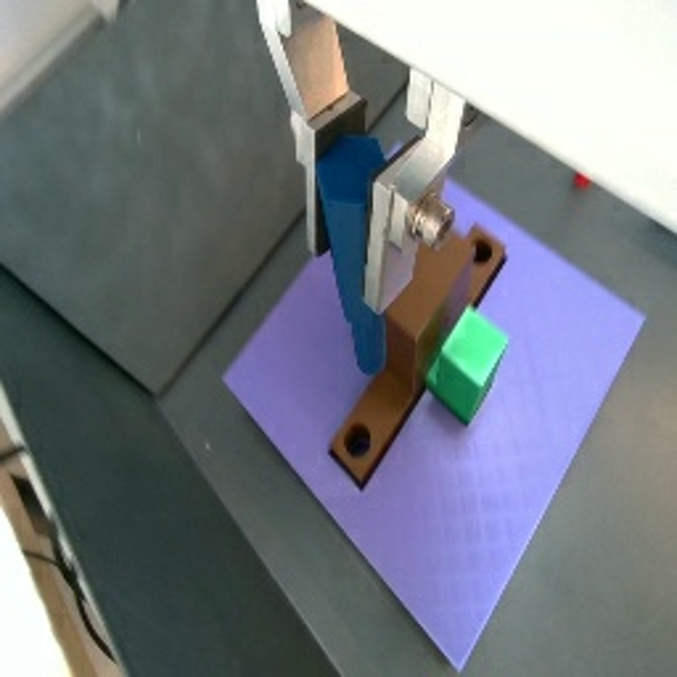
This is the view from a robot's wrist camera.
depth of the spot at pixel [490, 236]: 0.331 m.
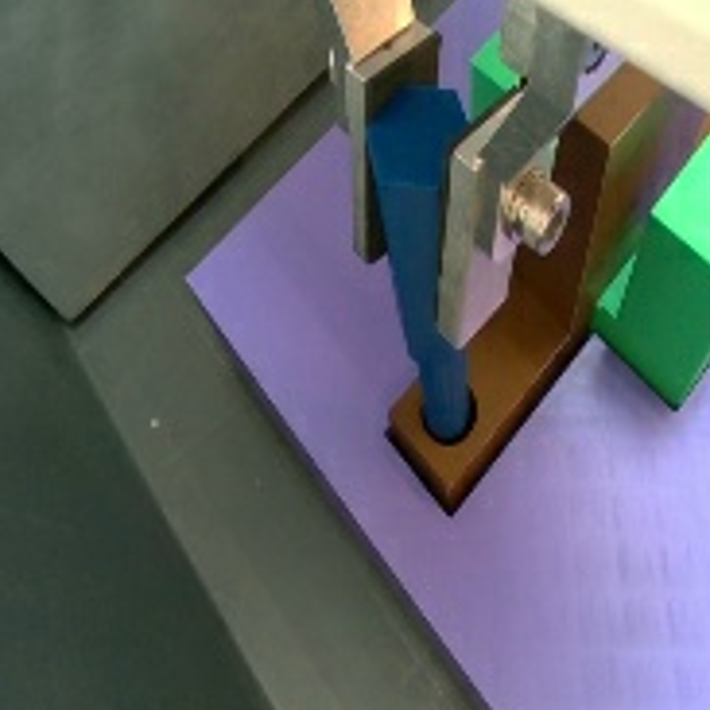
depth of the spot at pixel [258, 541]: 0.267 m.
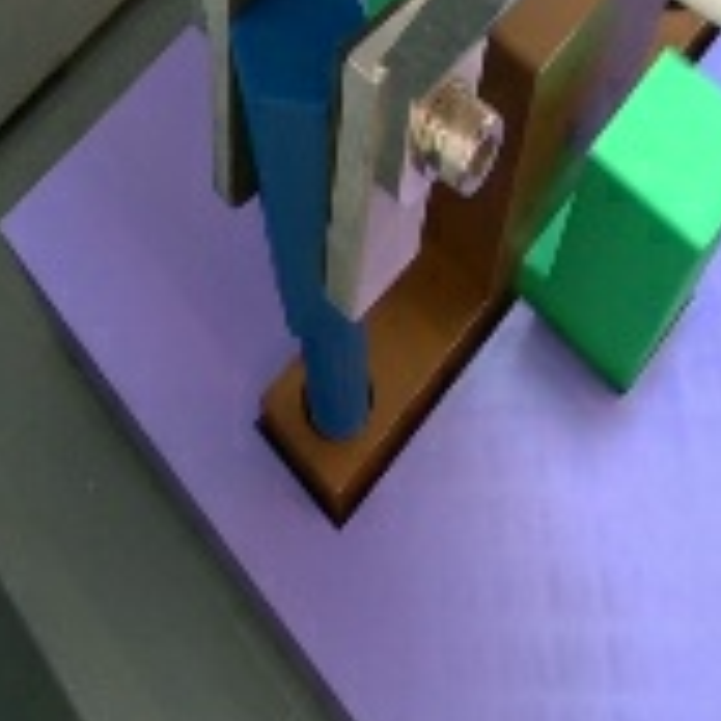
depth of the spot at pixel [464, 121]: 0.113 m.
